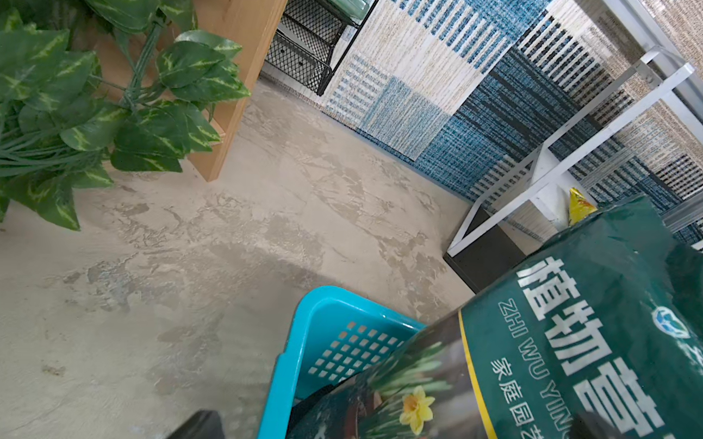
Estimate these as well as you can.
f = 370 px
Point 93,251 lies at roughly thirty-three centimetres from the camera.
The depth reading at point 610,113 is fifty-nine centimetres.
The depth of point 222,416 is thirty-one centimetres.
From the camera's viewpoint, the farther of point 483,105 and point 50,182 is point 483,105.
